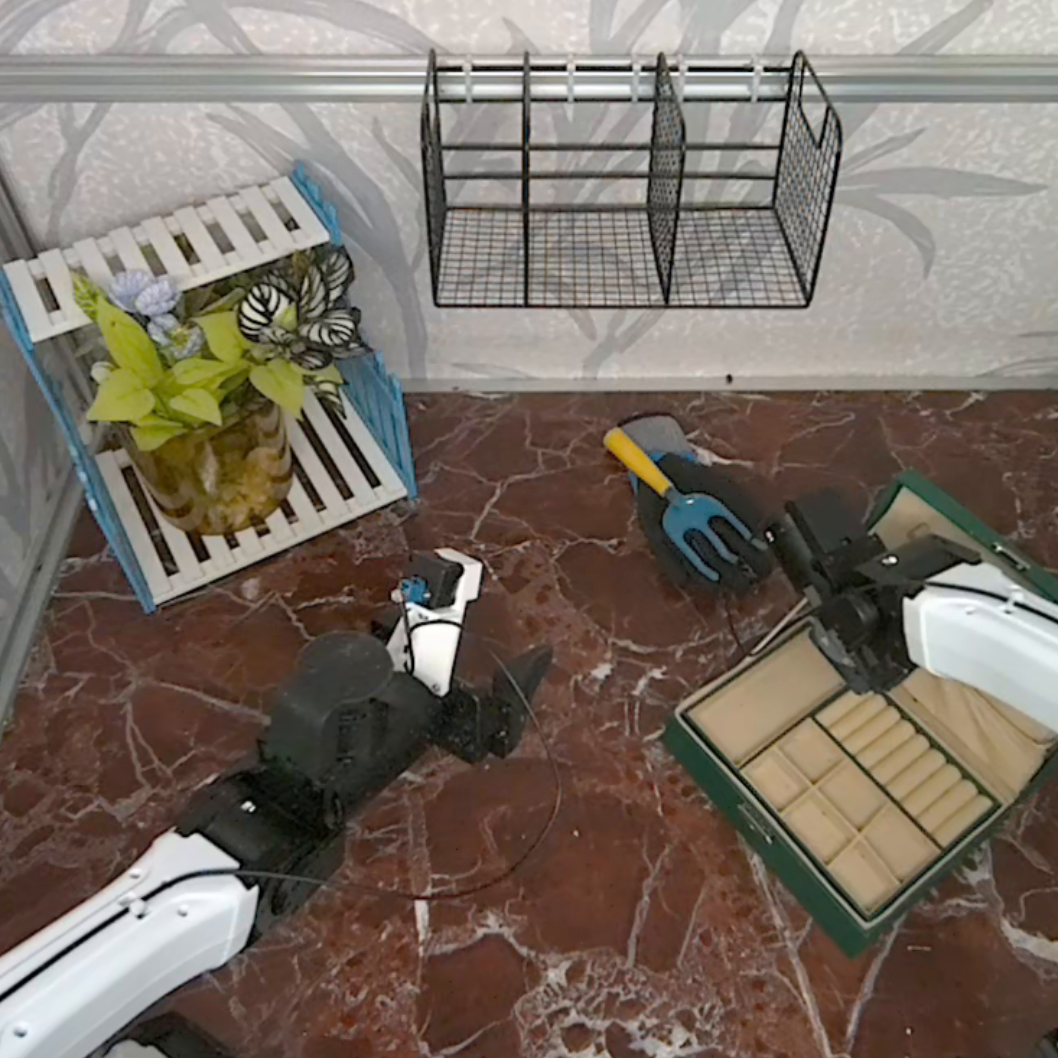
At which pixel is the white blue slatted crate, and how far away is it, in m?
(351, 456), 1.143 m
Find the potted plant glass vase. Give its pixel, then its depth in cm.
(205, 390), 88.1 cm
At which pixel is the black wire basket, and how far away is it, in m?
(547, 184), 1.078 m
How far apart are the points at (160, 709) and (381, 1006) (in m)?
0.343
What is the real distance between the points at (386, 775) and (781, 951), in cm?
37.9
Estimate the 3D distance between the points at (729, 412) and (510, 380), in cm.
26.3
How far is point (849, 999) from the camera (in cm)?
81.8
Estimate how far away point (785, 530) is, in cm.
77.4
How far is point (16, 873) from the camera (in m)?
0.877
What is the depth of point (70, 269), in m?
0.946
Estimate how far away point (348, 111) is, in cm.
101.1
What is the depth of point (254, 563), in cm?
107.2
